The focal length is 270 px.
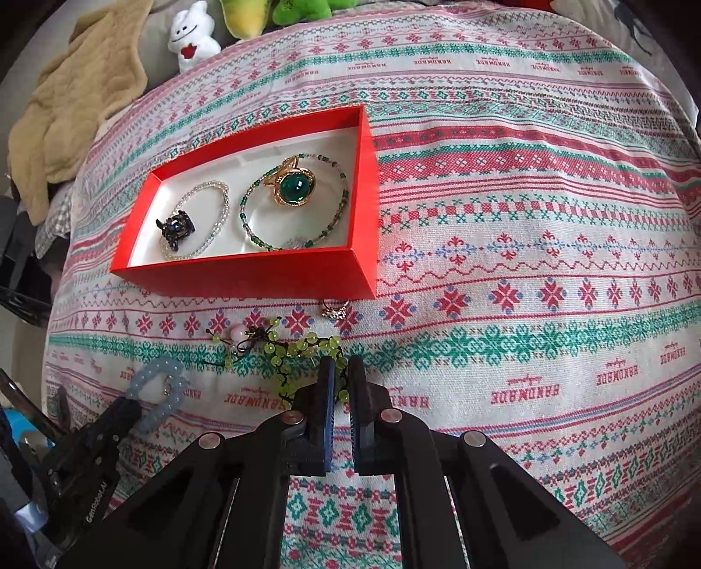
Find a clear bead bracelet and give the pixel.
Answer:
(197,223)

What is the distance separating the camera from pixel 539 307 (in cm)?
11.2

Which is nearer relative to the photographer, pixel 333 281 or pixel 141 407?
pixel 333 281

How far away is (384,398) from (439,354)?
0.130ft

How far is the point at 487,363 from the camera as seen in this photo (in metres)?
0.111

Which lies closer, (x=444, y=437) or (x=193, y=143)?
(x=444, y=437)

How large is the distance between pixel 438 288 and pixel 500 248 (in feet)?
0.147

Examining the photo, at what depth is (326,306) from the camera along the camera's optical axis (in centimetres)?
15.1

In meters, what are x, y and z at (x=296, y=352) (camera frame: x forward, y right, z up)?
(0.140, -0.025, -0.030)

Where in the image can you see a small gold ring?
(334, 310)

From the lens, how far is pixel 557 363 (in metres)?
0.102

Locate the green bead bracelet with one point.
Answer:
(298, 350)

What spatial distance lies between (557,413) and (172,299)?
0.892 feet

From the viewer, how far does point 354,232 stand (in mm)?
94

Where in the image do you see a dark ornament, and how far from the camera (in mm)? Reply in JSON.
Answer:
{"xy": [175, 228], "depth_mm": 144}

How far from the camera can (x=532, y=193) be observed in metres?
0.129

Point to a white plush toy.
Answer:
(192, 37)

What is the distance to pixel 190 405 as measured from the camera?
0.490 feet

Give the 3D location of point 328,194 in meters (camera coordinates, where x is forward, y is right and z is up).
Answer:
(0.131, -0.008, 0.052)

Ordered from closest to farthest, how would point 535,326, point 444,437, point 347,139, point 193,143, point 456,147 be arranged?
point 444,437, point 535,326, point 347,139, point 456,147, point 193,143

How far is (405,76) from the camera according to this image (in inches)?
7.76

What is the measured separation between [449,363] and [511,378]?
34mm

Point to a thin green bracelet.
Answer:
(345, 195)
